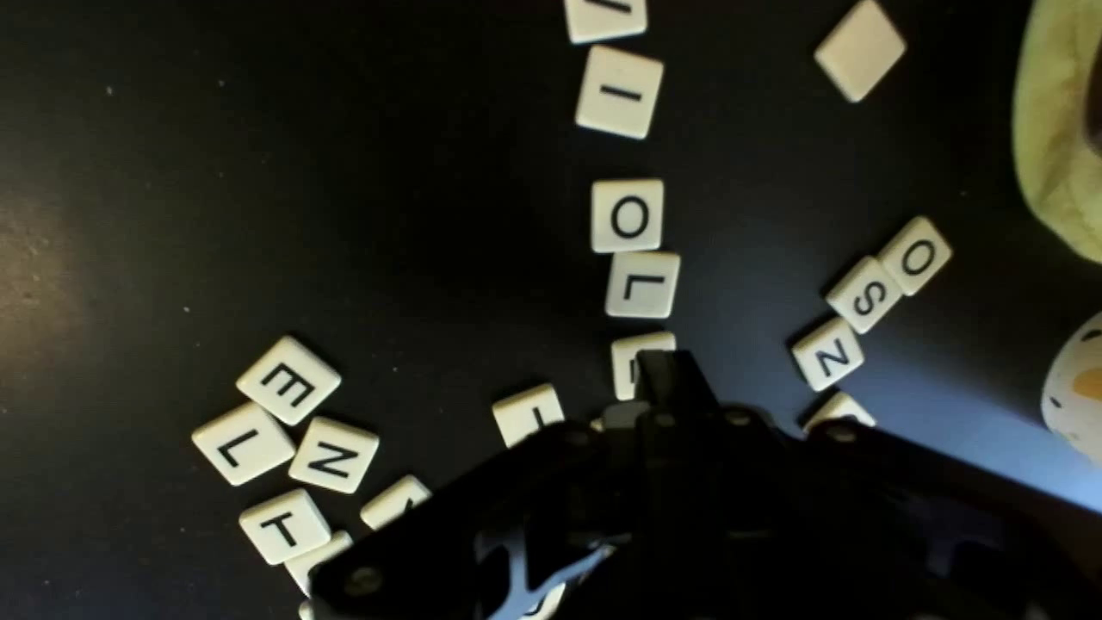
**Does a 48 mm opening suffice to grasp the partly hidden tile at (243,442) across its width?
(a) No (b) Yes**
(b)

